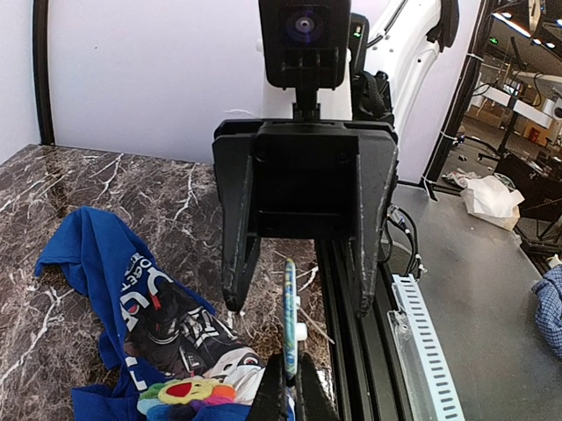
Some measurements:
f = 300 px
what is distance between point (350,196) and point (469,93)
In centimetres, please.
60.5cm

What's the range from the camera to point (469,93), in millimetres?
550mm

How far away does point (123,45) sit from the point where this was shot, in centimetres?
52.9cm

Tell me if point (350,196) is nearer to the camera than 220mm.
Yes

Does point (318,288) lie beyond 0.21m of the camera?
Yes

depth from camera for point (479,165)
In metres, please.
3.483m

